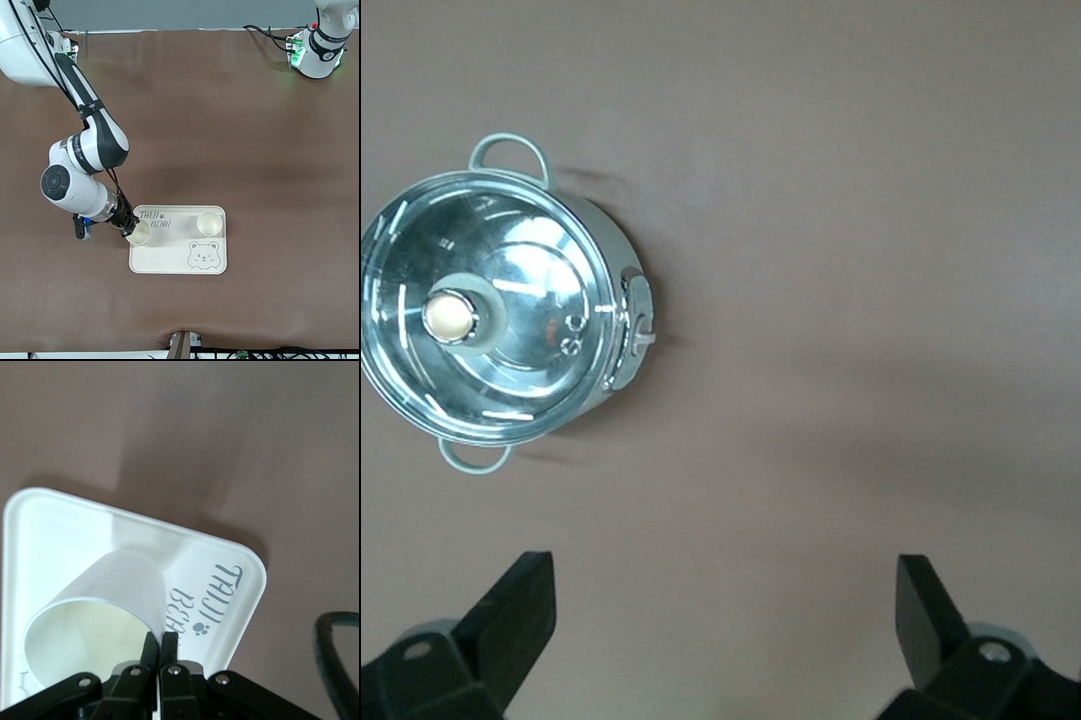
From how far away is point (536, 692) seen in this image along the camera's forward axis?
0.727 m

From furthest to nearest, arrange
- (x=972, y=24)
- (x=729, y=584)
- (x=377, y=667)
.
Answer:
(x=729, y=584) → (x=972, y=24) → (x=377, y=667)

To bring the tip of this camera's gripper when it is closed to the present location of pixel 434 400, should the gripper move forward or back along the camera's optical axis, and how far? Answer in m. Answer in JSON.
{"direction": "forward", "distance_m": 0.395}

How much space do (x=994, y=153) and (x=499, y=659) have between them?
2.095 feet

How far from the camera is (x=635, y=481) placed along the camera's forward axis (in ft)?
2.220

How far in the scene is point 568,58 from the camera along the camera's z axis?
619 millimetres

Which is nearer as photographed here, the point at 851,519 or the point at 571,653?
the point at 851,519

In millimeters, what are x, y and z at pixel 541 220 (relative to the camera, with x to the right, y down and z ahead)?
(-174, -137, 581)

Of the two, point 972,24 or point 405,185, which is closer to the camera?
point 972,24

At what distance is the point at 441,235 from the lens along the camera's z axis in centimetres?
56.4

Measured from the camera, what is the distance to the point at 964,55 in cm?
58.1

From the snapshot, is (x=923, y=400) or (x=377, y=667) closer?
(x=377, y=667)

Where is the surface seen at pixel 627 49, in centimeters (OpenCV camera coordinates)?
(-9.6, -32.3, 61.2)

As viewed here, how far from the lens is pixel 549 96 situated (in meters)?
0.626

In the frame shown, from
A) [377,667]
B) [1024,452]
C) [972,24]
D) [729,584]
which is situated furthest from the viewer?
[729,584]

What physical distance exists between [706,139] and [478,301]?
29.1 cm

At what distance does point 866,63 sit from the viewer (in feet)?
1.940

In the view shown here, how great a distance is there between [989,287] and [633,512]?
47.4 cm

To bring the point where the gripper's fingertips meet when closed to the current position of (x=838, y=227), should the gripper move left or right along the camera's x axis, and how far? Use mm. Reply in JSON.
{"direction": "right", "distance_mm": 125}

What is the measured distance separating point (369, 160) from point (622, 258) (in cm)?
32.4

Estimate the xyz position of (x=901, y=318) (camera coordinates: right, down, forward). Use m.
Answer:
(0.198, -0.045, 0.623)

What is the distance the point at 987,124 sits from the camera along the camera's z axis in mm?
588

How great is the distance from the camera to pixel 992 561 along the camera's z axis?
0.651 m

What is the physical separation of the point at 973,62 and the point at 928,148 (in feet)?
0.313

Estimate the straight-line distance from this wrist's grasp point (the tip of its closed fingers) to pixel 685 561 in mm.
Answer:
551

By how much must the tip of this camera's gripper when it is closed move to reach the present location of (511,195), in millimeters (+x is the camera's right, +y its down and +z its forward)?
(-182, -207, 354)

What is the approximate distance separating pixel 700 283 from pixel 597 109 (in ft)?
0.693
